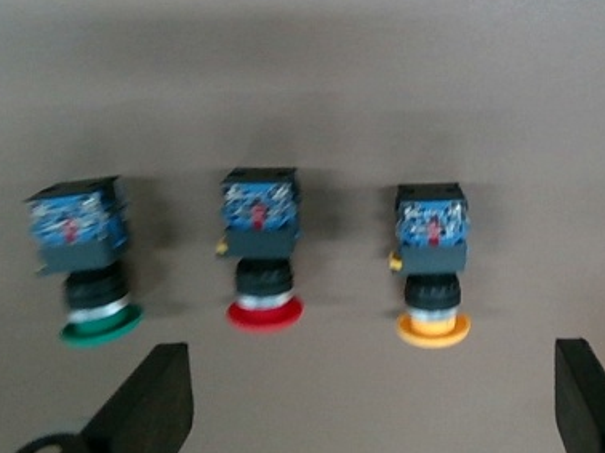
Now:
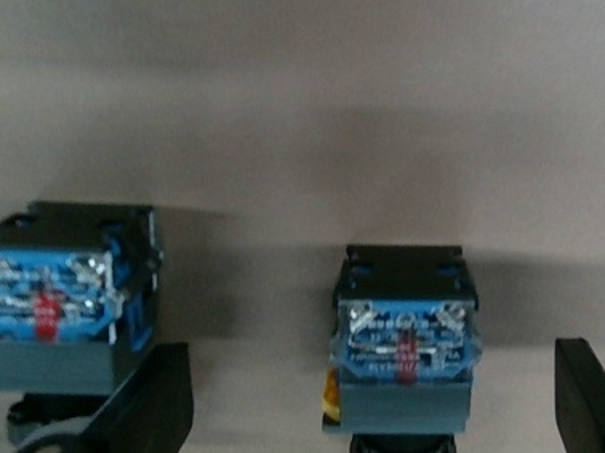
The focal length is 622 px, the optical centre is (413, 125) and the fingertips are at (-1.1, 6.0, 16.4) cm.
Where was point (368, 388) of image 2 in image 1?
[415, 248]
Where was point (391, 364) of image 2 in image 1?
[426, 235]
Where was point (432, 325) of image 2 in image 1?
[446, 214]
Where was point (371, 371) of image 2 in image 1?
[416, 239]
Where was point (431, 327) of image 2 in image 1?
[445, 215]
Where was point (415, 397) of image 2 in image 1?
[438, 252]
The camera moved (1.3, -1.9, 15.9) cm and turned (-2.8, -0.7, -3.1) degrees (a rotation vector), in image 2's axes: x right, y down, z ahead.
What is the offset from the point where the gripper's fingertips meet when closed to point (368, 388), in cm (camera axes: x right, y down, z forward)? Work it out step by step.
Same point in image 1: (415, 248)
Lens distortion: small
Corrected for the turn = (415, 248) rotated by (2.8, 0.7, 3.1) degrees = (417, 217)
Shift in y = 217 - 388 = -171 px
Pixels from centre = 217 - 125 = 92 px
Depth = (focal length * move down - pixels from centre * move ahead) / shift = (622 * (-1.9) - 92 * 15.9) / (-171) = (-1181.8 - 1462.8) / (-171) = -2644.6 / (-171) = 15.5 cm
Right of the camera = (x - centre x) * depth / focal length = (368 - 413) * 15.5 / 622 = -1.1 cm
Down from the camera = (y - centre y) * depth / focal length = (388 - 125) * 15.5 / 622 = 6.6 cm
From the fingertips = (right, down, depth) - fingertips = (-1.1, 6.6, 15.5) - (-1.1, 6.0, 16.4) = (0.0, 0.6, -0.9) cm
Would the fingertips close on that exact spot? yes
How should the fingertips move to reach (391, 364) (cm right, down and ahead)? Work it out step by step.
Same point in image 1: (426, 235)
Lens distortion: small
Corrected for the turn = (426, 235) rotated by (2.8, 0.7, 3.1) degrees = (428, 205)
Shift in y = 205 - 364 = -159 px
Pixels from centre = 205 - 125 = 80 px
Depth = (focal length * move down - pixels from centre * move ahead) / shift = (622 * (-1.9) - 80 * 15.9) / (-159) = (-1181.8 - 1272) / (-159) = -2453.8 / (-159) = 15.4 cm
Right of the camera = (x - centre x) * depth / focal length = (391 - 413) * 15.4 / 622 = -0.5 cm
Down from the camera = (y - centre y) * depth / focal length = (364 - 125) * 15.4 / 622 = 5.9 cm
From the fingertips = (right, down, depth) - fingertips = (-0.5, 5.9, 15.4) - (-1.1, 6.0, 16.4) = (0.6, -0.1, -1.0) cm
Would the fingertips close on that exact spot? yes
